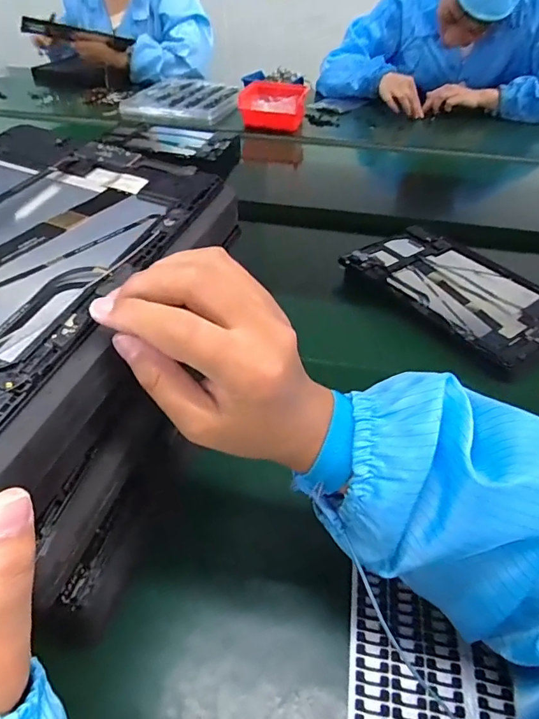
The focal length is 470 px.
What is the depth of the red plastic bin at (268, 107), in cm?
96.0
